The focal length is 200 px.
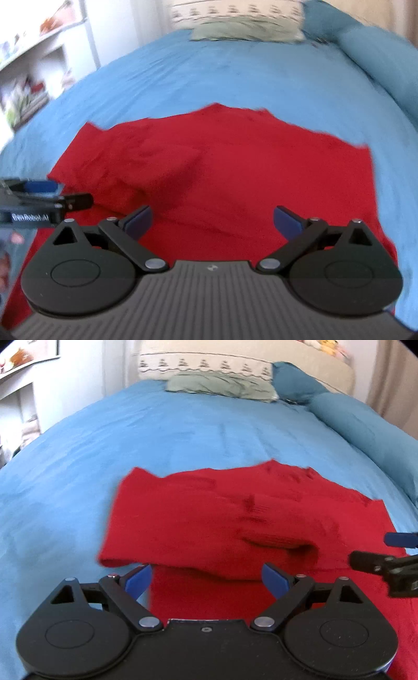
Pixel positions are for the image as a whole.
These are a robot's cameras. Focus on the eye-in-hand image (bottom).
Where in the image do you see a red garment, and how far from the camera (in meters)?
(235, 523), 0.223 meters

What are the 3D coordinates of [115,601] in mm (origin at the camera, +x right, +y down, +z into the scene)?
(-39, 34, 72)

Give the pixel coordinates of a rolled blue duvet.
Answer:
(366, 426)

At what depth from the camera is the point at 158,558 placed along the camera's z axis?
0.182 meters

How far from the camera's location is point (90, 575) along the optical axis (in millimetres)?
167

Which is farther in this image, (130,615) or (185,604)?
(185,604)

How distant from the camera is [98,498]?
0.246 metres

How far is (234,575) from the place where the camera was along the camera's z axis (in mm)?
182

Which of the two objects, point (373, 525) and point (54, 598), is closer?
point (54, 598)

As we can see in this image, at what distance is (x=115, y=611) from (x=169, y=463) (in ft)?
0.958

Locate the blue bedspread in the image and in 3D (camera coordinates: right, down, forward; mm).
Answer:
(130, 432), at (-187, -221, 415)

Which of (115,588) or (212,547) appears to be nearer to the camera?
(115,588)

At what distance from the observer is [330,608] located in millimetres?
60

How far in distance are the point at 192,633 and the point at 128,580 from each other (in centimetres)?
6.2

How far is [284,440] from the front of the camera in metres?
0.488

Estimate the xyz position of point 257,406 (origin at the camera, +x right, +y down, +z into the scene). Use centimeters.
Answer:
(23.6, -54.9, 78.2)

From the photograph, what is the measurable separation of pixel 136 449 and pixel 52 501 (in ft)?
0.641

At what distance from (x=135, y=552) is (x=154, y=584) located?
0.036 meters

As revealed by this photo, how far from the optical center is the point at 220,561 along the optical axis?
0.189 m

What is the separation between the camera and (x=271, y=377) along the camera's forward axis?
3.520 feet
